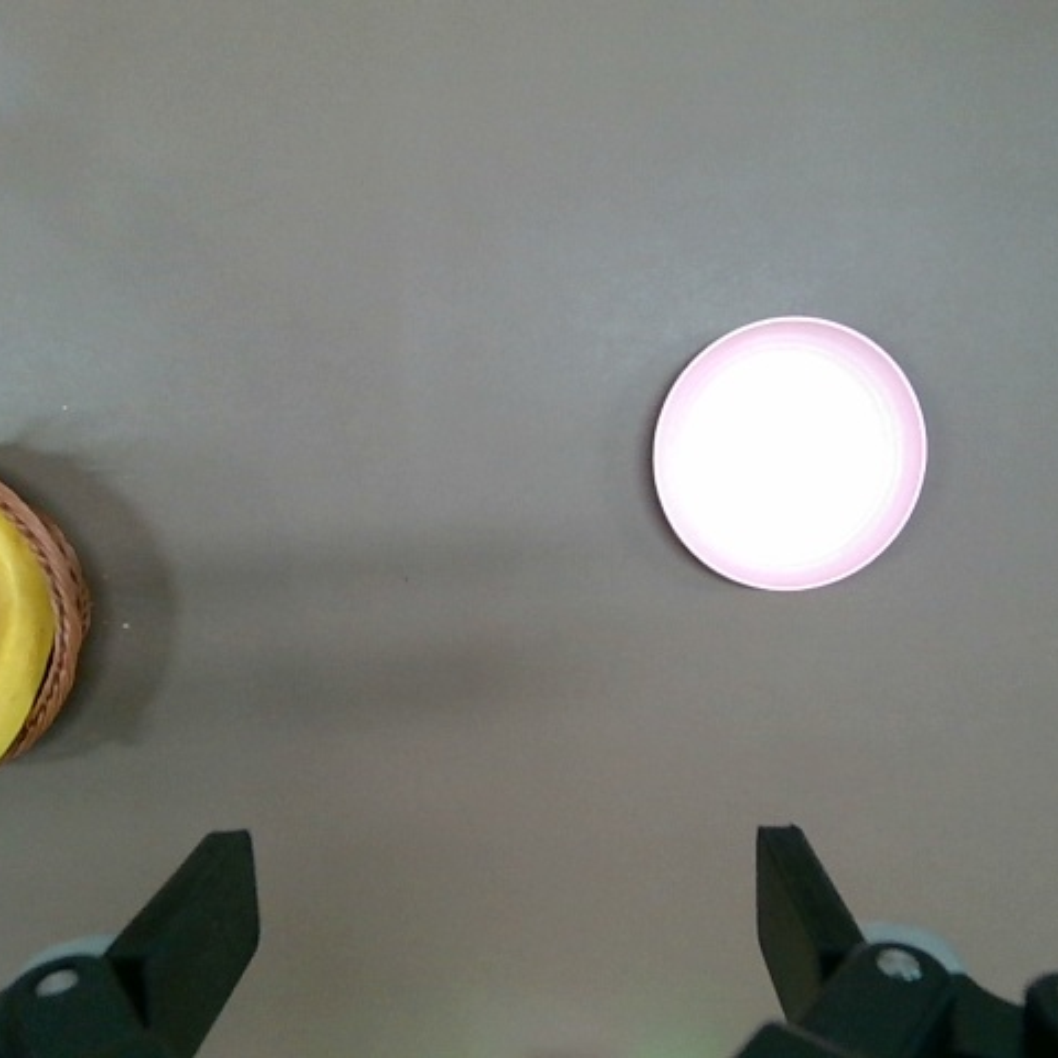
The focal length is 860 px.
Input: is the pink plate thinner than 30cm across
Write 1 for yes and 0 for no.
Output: 1
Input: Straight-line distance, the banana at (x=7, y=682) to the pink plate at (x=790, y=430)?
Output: 58.1cm.
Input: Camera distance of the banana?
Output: 58.5cm.
